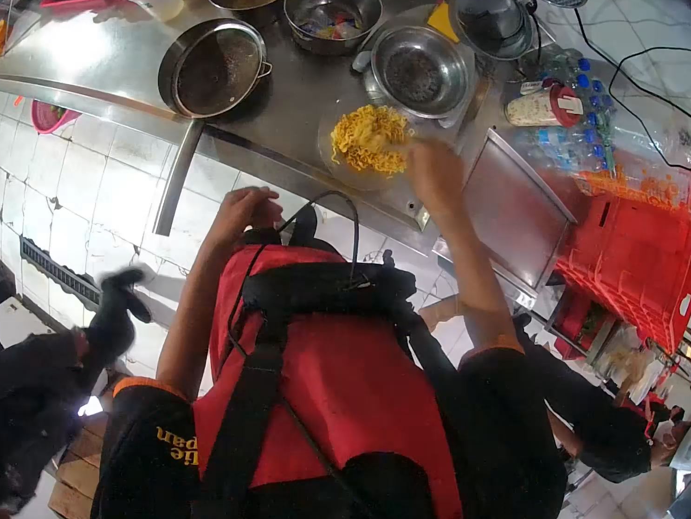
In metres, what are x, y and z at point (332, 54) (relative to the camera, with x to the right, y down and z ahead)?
(-0.024, -0.418, 0.474)

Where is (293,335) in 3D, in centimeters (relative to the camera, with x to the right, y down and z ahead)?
(-5.6, 8.1, 29.7)

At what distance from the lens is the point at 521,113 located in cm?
48.7

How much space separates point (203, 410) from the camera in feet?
0.672

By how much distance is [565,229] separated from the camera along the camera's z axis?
71.1cm

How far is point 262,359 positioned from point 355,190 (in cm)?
37.7

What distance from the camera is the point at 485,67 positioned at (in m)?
0.493

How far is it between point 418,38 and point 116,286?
71.24 inches

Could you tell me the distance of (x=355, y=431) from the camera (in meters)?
0.164

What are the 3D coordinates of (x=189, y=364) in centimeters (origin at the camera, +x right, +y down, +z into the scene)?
(-20.8, 14.0, 32.4)

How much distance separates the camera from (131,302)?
131.8 cm

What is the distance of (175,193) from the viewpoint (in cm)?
39.9

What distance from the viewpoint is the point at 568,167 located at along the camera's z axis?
57.7 cm

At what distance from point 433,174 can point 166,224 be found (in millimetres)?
410

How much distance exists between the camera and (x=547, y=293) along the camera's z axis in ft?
6.215
